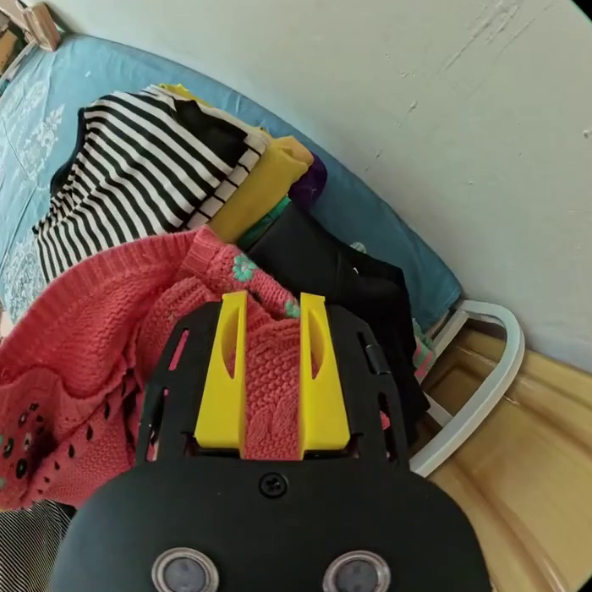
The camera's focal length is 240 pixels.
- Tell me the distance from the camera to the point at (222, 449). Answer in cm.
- Roughly 5.5 centimeters
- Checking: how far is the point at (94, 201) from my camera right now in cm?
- Roughly 21.7 centimeters
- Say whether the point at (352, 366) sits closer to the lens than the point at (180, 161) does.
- Yes
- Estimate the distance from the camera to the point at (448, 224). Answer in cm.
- Roughly 34.8 centimeters
